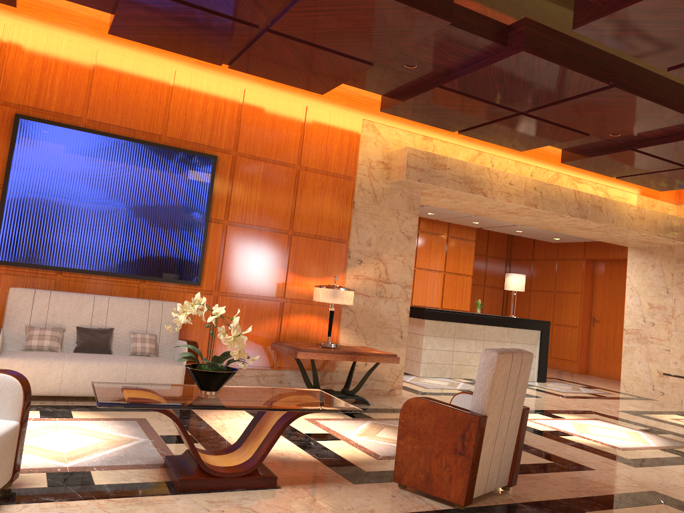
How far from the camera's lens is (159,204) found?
6.29 m

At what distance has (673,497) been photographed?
14.1 feet

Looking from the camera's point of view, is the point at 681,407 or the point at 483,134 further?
the point at 681,407

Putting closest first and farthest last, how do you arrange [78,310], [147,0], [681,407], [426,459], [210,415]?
1. [426,459]
2. [147,0]
3. [210,415]
4. [78,310]
5. [681,407]

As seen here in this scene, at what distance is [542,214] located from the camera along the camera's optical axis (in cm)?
897

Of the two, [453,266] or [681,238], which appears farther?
[453,266]

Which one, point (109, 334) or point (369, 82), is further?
point (369, 82)

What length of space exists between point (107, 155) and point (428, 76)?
334 cm

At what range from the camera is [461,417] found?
3.56 metres

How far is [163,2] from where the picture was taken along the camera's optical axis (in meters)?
4.58

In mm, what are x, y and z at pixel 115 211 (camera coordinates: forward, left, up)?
(6076, 2321, 220)

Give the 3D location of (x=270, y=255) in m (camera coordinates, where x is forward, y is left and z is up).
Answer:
(6.91, 0.83, -0.26)

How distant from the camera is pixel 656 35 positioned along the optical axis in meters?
4.26

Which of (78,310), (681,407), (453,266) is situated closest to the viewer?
(78,310)

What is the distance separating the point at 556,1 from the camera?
18.4ft

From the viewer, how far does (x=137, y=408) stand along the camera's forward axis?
123 inches

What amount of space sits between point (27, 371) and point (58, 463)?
1.76 meters

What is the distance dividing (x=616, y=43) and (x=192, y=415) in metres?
4.61

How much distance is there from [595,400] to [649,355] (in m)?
2.21

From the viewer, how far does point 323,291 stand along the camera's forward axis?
644 cm

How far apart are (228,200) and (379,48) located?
2645mm

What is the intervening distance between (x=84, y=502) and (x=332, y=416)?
3115 mm

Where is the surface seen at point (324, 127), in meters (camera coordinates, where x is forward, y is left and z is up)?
(7.32, 0.22, 1.30)
